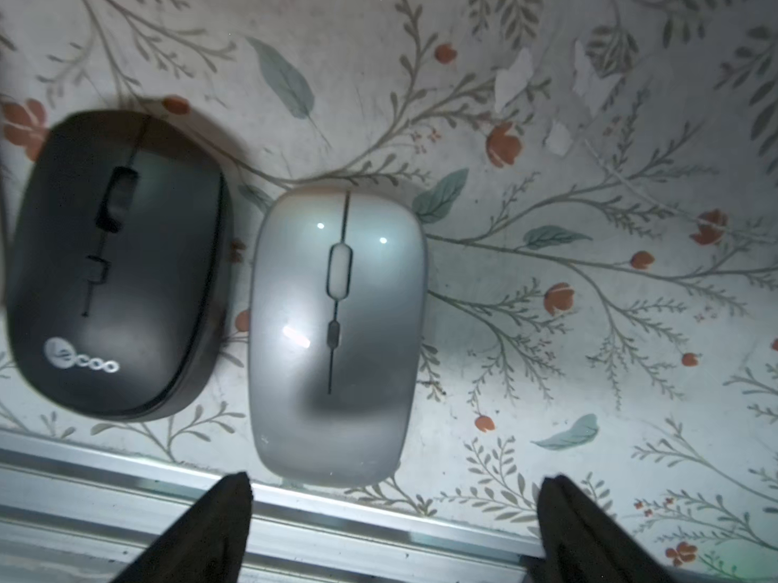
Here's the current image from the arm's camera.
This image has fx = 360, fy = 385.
| alignment offset from the tool axis to the black mouse at (118, 273) (inches) | 3 left, 2 up |
| the black mouse at (118, 273) distance from viewpoint (inches) | 4 |
